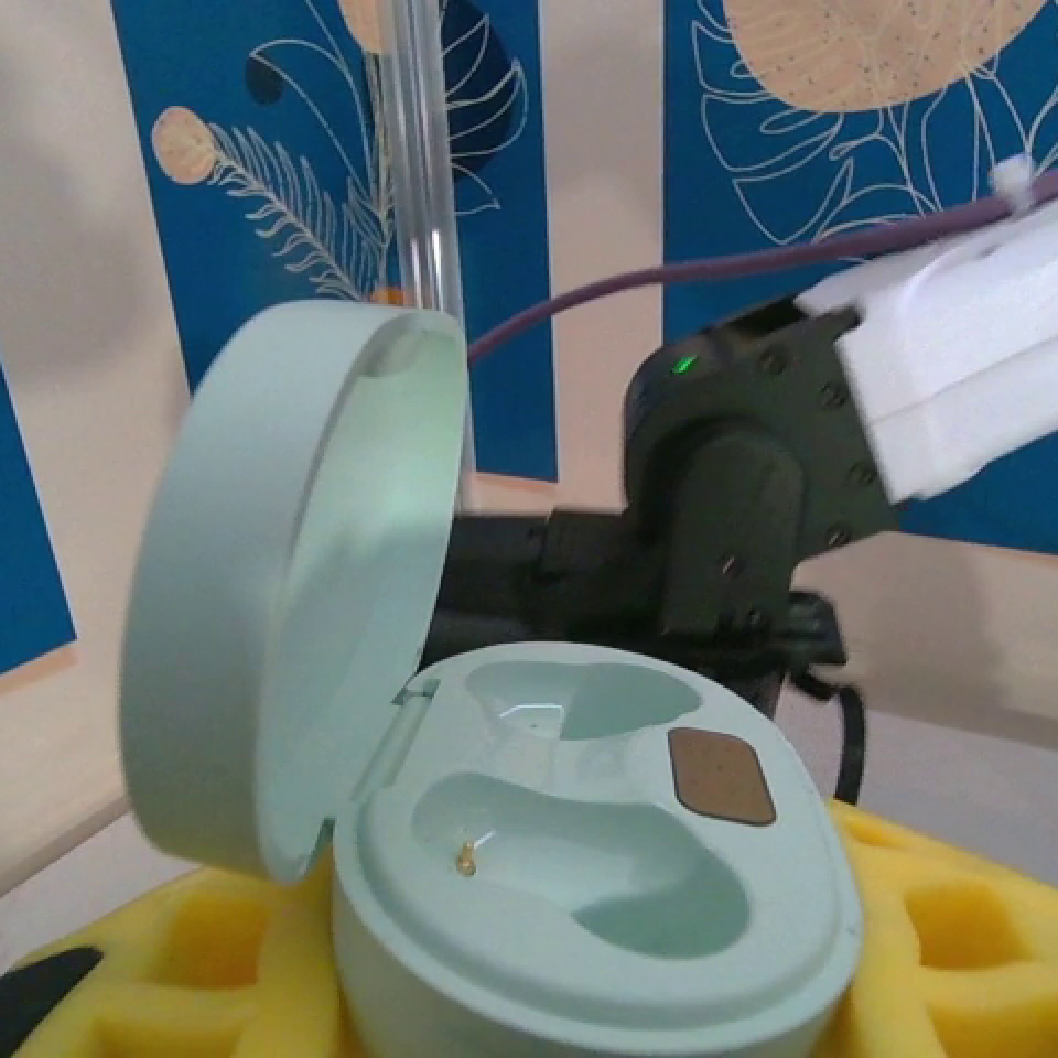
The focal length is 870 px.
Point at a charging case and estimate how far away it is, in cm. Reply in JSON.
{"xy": [589, 860], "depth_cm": 6.5}
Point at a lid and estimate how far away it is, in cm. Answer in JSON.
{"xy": [353, 446], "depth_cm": 8.1}
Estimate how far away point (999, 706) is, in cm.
71.6
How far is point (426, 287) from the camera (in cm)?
82.3
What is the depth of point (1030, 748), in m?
0.637
